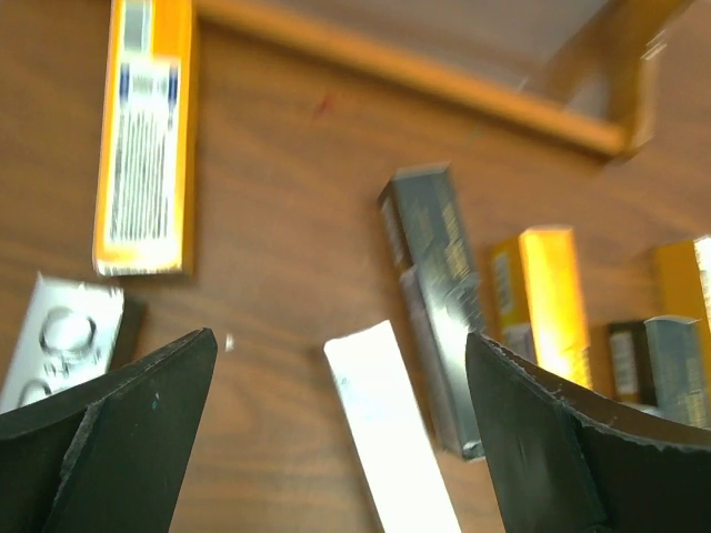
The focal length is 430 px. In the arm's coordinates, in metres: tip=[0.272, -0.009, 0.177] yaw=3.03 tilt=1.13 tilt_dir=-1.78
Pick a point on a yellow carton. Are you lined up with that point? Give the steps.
Yellow carton: pixel (541, 321)
Spot straight below the gripper: (300, 366)
Error right in the image: about 0.154 m
Error up in the image: about 0.028 m
Image right, in the arm's axes = (cos(yaw), sin(yaw)) = (cos(3.03), sin(3.03)) = (-0.994, 0.111)
Image up, in the arm's axes = (-sin(yaw), cos(yaw)) = (-0.111, -0.994)
Move = error right * image right + error up * image up = 0.154 * (-0.994, 0.111) + 0.028 * (-0.111, -0.994) = (-0.156, -0.011) m
Target = tip + move = (0.272, -0.009) + (-0.156, -0.011) = (0.116, -0.020) m
Length of the move = sqrt((-0.156)^2 + (-0.011)^2) = 0.156 m
Lined up (within 0.02 m)? 0.156 >= 0.02, so no
